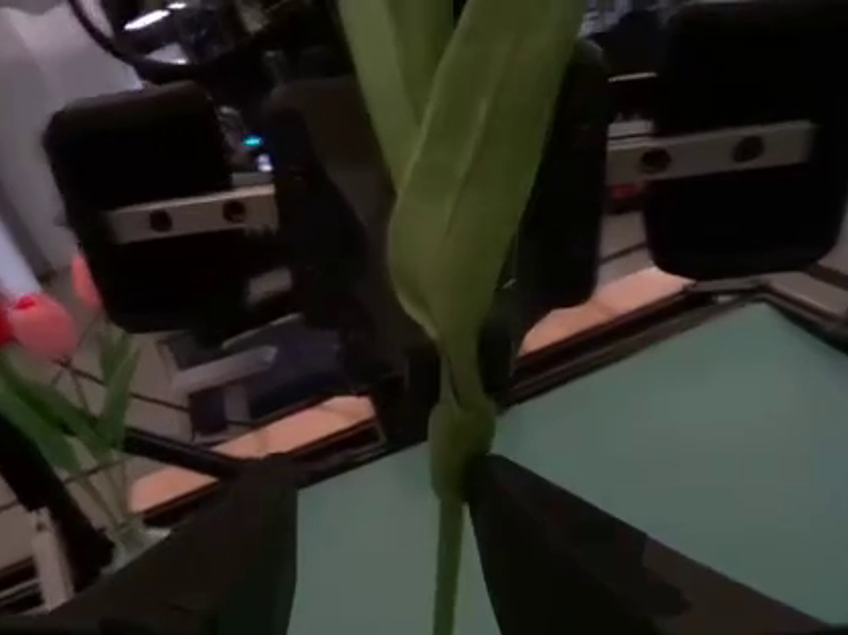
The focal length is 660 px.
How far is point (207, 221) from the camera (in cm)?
15.6
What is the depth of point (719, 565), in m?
0.425
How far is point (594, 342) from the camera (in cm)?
68.9
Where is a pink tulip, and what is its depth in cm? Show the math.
Position in the image: (43, 324)
Edge pixels: (17, 301), (70, 354)
Size in pixels = sqrt((70 - 17)^2 + (354 - 301)^2) = 75 px
Actual size ≈ 4.5 cm
Distance from the camera = focal length * actual size / size in pixels = 660 * 4.5 / 75 = 39.6 cm
